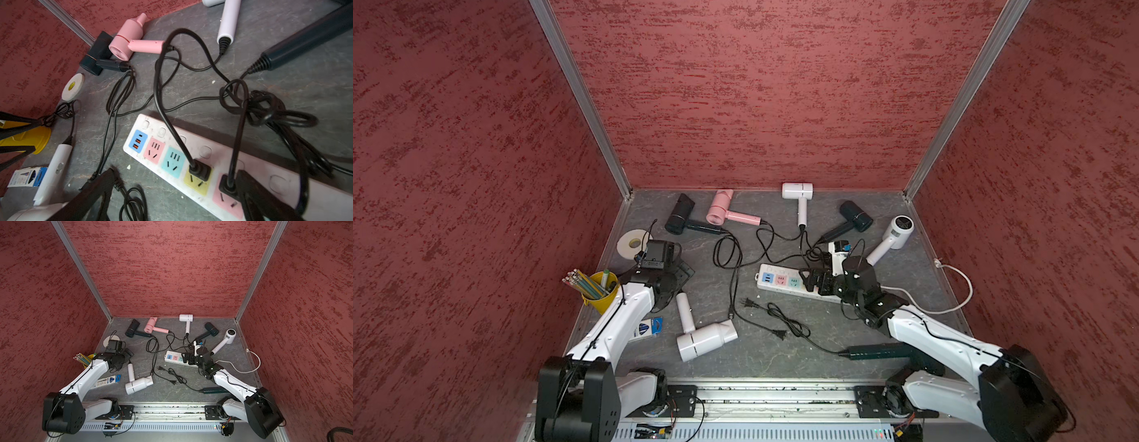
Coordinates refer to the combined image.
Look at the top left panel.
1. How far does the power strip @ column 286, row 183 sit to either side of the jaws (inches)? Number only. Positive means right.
4.7
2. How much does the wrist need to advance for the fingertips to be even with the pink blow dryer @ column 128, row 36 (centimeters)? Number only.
38.0
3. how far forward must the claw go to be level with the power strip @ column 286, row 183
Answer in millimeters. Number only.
23
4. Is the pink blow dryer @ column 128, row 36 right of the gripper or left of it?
left
